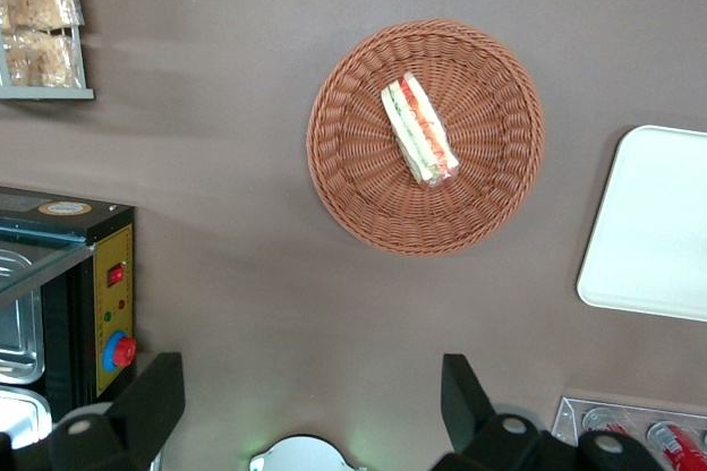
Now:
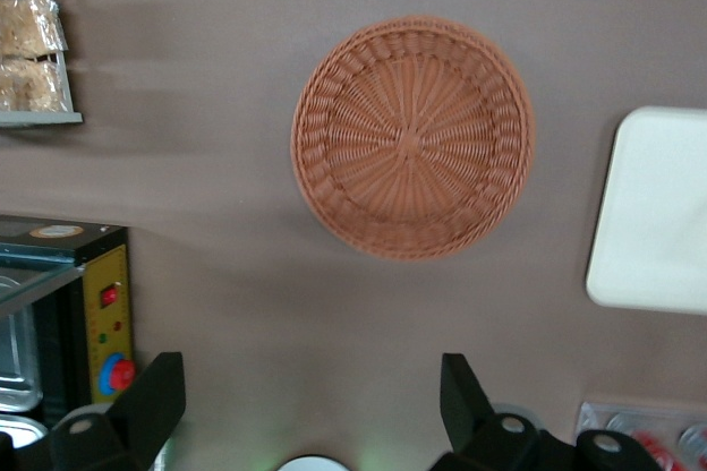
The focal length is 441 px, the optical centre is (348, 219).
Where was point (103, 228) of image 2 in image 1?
[111, 207]
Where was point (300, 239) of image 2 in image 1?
[307, 229]
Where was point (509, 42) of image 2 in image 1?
[525, 51]
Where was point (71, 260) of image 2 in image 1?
[83, 240]
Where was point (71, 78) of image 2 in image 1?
[85, 54]
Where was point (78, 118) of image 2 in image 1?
[90, 94]
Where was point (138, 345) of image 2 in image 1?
[140, 323]
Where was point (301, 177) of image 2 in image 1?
[316, 169]
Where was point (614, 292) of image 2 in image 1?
[602, 294]
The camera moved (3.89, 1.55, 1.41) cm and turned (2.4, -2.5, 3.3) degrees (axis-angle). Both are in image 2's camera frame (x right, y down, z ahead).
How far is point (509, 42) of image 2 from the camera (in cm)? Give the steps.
Same point in image 1: (525, 51)
Lens distortion: small
Corrected for the turn = (525, 51) rotated by (-2.4, 2.5, -3.3) degrees = (535, 59)
Parallax in x = 535 - 509 = 26 px
Pixels from centre = 535 - 348 = 187 px
Depth = (focal length * move right - pixels from centre * move ahead) / parallax = (441 * 3.89 - 187 * 1.41) / 26 = (1715.49 - 263.67) / 26 = 1451.82 / 26 = 55.8 cm
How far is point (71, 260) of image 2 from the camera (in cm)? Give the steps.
Same point in image 1: (83, 240)
Lens distortion: small
Corrected for the turn = (83, 240) rotated by (-2.4, 2.5, -3.3) degrees = (110, 272)
Parallax in x = 110 - 71 = 39 px
Pixels from centre = 110 - 348 = -238 px
Depth = (focal length * move right - pixels from centre * move ahead) / parallax = (441 * 3.89 - (-238) * 1.41) / 39 = (1715.49 - (-335.58)) / 39 = 2051.07 / 39 = 52.6 cm
